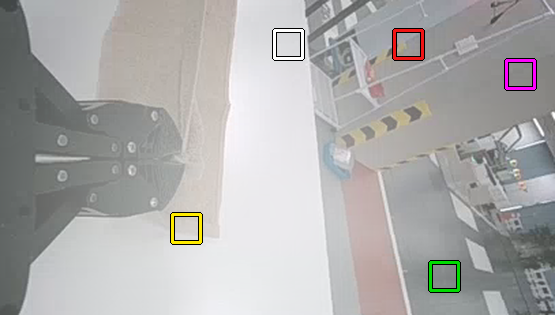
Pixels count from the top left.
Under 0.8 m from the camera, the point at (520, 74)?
no

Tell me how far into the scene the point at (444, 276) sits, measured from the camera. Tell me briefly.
Roughly 3.82 m from the viewpoint.

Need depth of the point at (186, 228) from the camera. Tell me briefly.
Maybe 0.34 m.

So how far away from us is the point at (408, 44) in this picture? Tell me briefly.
2.43 m or so.

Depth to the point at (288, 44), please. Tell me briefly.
About 0.71 m from the camera.

